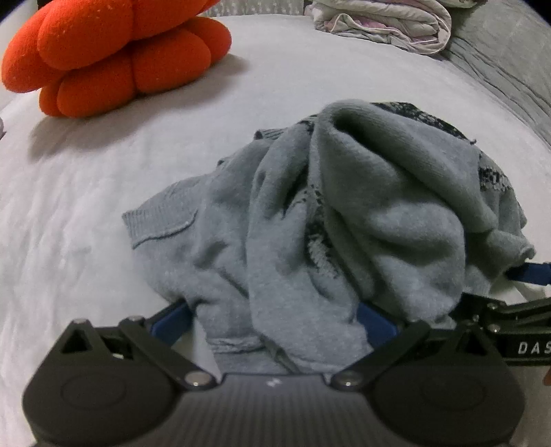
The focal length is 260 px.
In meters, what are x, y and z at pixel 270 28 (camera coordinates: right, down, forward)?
(-0.015, -0.665, 0.588)

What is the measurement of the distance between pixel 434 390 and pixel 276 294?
0.083 m

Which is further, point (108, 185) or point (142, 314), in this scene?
point (108, 185)

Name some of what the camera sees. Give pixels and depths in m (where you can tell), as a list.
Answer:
- orange pumpkin-shaped cushion (114,58): 0.221 m
- grey padded headboard (509,62)
- crumpled grey-blue knit sweater (344,220): 0.124 m

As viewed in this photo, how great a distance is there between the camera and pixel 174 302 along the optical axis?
0.422 feet

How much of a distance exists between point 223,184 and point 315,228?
6.3 cm

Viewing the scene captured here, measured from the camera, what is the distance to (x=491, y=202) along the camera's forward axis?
0.152 meters

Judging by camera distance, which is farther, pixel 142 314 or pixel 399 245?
pixel 142 314

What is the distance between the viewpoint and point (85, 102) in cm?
23.8

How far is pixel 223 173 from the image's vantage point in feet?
0.514

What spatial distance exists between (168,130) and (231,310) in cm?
21.6

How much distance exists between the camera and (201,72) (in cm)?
31.1

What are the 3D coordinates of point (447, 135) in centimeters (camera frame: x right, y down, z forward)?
(9.7, -6.2, 11.3)

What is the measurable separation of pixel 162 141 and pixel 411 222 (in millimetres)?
237

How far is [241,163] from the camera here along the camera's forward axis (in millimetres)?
155

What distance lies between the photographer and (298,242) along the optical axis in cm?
13.0

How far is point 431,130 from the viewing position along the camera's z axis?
0.375 ft
